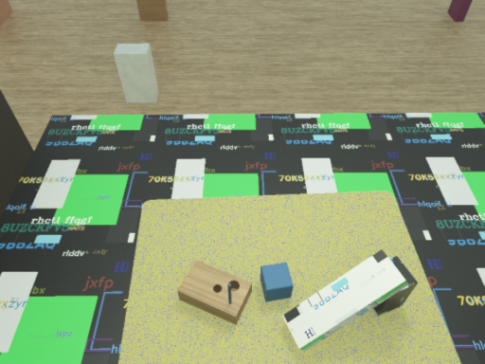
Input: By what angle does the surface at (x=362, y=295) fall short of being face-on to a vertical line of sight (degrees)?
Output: 31
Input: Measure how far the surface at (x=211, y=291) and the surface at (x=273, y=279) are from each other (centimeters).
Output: 9.7
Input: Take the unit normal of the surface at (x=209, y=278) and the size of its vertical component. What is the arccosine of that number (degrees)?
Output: 0
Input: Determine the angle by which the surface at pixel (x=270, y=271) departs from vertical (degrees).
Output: 90
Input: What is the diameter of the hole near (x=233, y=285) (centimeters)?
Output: 1.9
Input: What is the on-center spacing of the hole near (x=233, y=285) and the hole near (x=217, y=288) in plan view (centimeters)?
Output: 2.5
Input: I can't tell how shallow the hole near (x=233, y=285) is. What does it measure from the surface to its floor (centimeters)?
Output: 2.8
